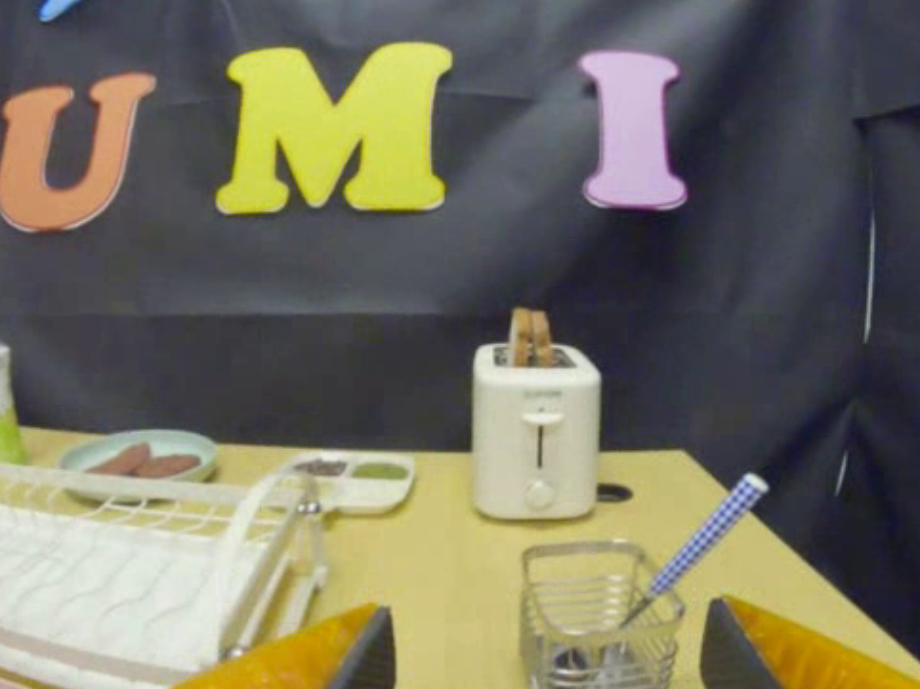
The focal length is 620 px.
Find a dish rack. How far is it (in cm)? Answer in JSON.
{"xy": [100, 581], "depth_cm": 34.5}
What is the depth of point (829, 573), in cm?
101.0
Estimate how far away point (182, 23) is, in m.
0.700
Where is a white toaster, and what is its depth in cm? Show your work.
Location: (541, 399)
Edge pixels: (472, 431), (598, 431)
Size in the image = 598 − 472 = 126 px
Actual size ≈ 11.9 cm
Distance = focal length × actual size ÷ size in the image = 620 × 11.9 ÷ 126 = 58.6 cm
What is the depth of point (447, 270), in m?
0.875
